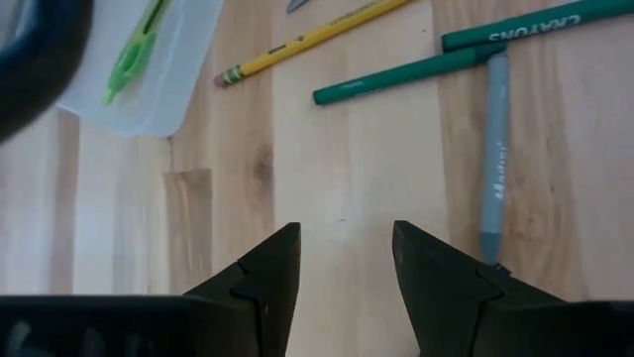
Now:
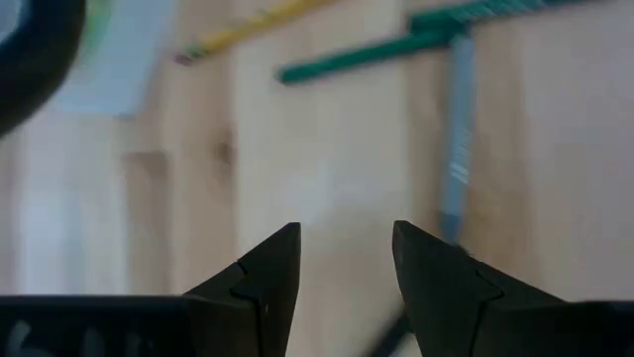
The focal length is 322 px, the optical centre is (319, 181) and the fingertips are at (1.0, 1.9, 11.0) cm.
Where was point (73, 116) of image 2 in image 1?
[123, 139]
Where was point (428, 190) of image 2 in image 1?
[464, 204]
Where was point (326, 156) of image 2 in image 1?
[361, 171]
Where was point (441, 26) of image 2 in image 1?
[475, 45]
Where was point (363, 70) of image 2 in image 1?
[397, 89]
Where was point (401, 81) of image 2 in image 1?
[436, 99]
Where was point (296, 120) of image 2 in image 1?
[332, 138]
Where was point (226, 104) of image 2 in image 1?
[263, 124]
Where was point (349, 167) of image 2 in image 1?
[383, 181]
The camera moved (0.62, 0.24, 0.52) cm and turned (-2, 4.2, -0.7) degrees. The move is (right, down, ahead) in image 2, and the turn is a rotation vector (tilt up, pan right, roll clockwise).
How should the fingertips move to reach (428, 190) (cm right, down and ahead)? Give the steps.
In image 1: (464, 204)
Lens distortion: small
Without the rotation = (464, 204) rotated by (2, -4.2, 0.7) degrees = (436, 194)
Parallax in x = 436 - 428 = 8 px, too small to triangulate
Estimated depth ~ 14.0 cm
Right of the camera = (x - centre x) * depth / focal length = (428 - 319) * 14.0 / 322 = 4.7 cm
Down from the camera = (y - centre y) * depth / focal length = (190 - 181) * 14.0 / 322 = 0.4 cm
Offset = (right, down, depth) - fingertips = (4.7, 0.4, 14.0) - (1.0, 1.9, 11.0) = (3.7, -1.5, 3.0) cm
Between the fingers? no
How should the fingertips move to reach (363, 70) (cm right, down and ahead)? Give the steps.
In image 1: (397, 89)
Lens distortion: small
Without the rotation = (397, 89) rotated by (2, -4.2, 0.7) degrees = (374, 79)
Parallax in x = 374 - 363 = 11 px
Pixels from centre = 374 - 319 = 55 px
Depth = (focal length * move right - pixels from centre * move ahead) / parallax = (322 * 0.62 - 55 * 0.52) / 11 = (199.64 - 28.6) / 11 = 171.04 / 11 = 15.5 cm
Right of the camera = (x - centre x) * depth / focal length = (363 - 319) * 15.5 / 322 = 2.1 cm
Down from the camera = (y - centre y) * depth / focal length = (70 - 181) * 15.5 / 322 = -5.3 cm
Offset = (right, down, depth) - fingertips = (2.1, -5.3, 15.5) - (1.0, 1.9, 11.0) = (1.1, -7.2, 4.5) cm
Between the fingers? no
